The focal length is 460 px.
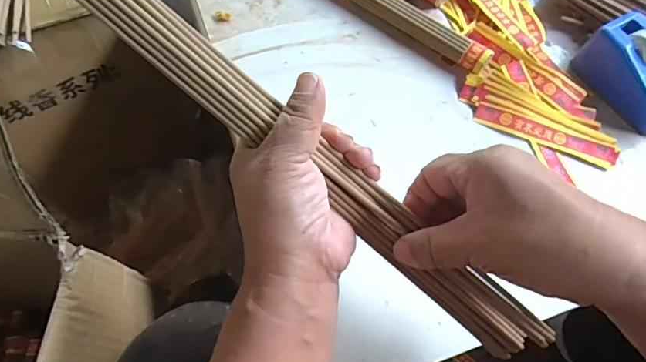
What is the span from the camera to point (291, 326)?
0.23 meters

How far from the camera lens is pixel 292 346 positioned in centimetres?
23.2

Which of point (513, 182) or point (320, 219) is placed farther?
point (320, 219)

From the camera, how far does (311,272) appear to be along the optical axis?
23.4cm

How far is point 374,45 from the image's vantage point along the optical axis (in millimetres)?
450

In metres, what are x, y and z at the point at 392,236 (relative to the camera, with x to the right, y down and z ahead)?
(0.039, 0.031, 0.261)

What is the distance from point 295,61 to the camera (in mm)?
437

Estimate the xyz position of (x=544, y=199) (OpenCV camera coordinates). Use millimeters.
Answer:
(98, 8, 204)

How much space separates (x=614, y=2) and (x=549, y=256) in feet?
1.21

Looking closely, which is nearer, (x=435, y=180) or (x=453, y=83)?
(x=435, y=180)

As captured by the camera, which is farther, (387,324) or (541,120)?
(541,120)

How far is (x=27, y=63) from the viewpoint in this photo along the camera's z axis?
1.658 feet

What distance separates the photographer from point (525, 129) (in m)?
0.41

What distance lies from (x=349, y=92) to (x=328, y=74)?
0.03 meters

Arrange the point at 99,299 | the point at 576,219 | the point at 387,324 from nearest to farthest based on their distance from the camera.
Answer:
1. the point at 576,219
2. the point at 387,324
3. the point at 99,299

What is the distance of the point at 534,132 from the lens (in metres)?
0.41

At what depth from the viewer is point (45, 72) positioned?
524mm

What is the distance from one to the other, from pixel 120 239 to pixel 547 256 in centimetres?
60.7

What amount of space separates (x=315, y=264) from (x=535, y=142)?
269 millimetres

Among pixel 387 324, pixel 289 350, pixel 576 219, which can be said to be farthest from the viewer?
pixel 387 324

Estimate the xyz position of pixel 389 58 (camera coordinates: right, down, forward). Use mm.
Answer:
(65, -119, 443)

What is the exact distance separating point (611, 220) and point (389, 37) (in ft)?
1.01

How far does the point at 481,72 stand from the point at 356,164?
236 mm
